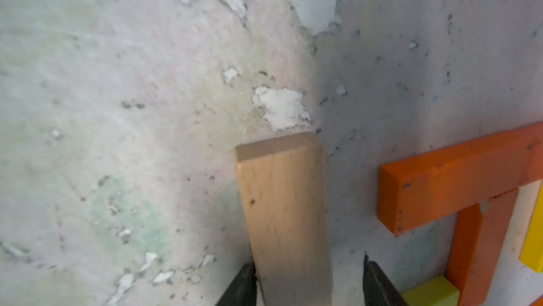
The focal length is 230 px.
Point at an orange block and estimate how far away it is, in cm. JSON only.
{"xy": [483, 220], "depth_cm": 13.2}
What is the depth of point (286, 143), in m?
0.079
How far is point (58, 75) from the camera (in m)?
0.060
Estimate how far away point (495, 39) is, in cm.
11.2
